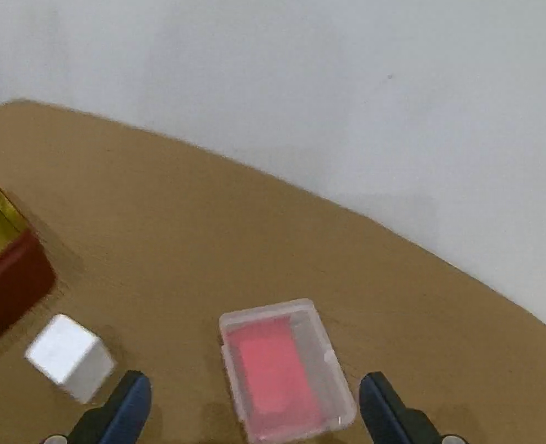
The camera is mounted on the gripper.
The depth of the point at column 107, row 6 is 27.9 cm.
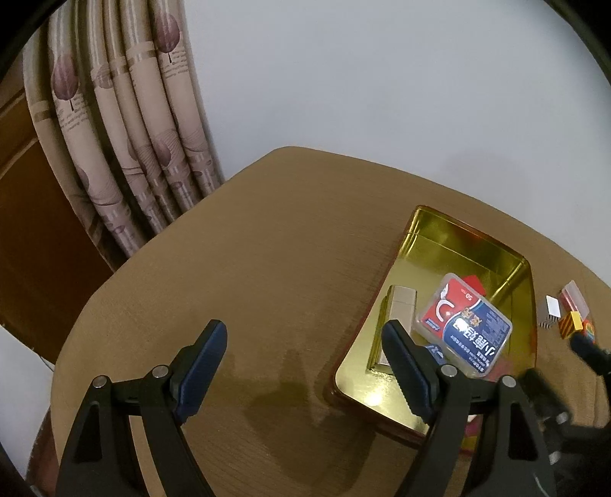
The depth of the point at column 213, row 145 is 63.9 cm.
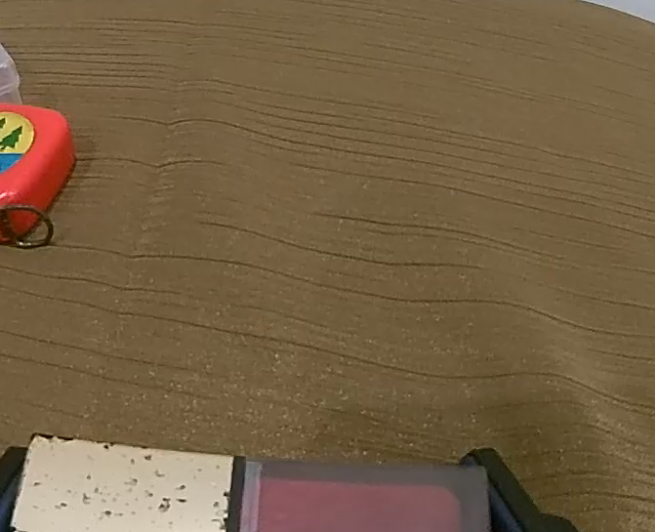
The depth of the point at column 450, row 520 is 8.9 cm.
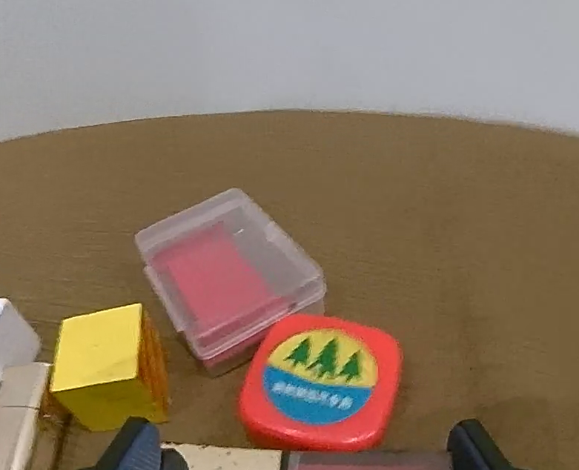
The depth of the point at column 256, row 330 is 13.6 cm.
